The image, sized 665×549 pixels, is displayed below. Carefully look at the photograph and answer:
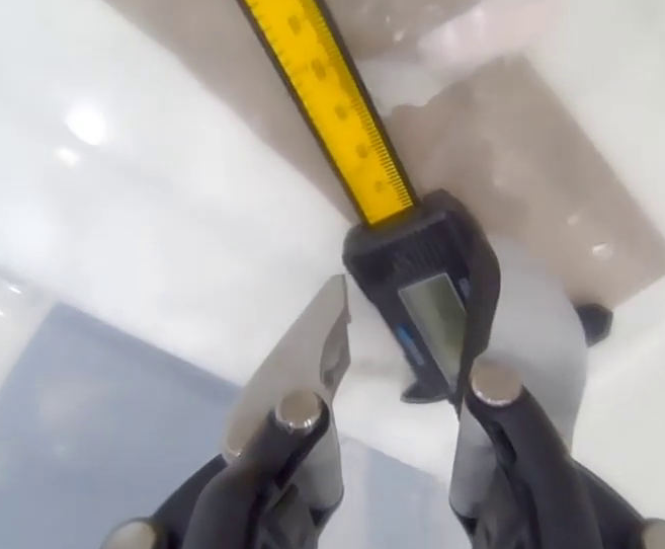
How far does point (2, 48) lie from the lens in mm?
119

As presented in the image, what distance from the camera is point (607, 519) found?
0.218 ft

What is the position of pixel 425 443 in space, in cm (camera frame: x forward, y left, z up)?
(18.3, -3.5, -6.6)

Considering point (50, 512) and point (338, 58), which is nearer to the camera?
point (338, 58)

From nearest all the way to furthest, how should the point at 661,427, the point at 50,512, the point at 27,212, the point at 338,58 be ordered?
1. the point at 338,58
2. the point at 27,212
3. the point at 661,427
4. the point at 50,512

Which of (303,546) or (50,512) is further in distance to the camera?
(50,512)

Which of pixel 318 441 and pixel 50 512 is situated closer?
pixel 318 441

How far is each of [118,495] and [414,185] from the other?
0.159 metres

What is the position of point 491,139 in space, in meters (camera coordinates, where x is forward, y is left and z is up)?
(0.118, -0.039, 0.033)

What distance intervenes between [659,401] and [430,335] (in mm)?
111

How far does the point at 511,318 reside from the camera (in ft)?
0.310

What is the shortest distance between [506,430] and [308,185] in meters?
0.081

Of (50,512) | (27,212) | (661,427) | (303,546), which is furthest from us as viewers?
(50,512)

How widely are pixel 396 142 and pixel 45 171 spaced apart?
0.296 ft

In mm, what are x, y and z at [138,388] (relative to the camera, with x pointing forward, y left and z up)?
(166, 63, -37)

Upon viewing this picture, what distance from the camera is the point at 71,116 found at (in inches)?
4.99

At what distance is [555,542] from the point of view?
5.9 cm

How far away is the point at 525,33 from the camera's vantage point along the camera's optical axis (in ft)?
0.346

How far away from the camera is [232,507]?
0.239 feet

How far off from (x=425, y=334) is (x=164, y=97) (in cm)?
8.5

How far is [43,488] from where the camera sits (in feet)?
0.639

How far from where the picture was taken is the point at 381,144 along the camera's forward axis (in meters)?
0.113

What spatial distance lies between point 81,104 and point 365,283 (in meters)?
0.080
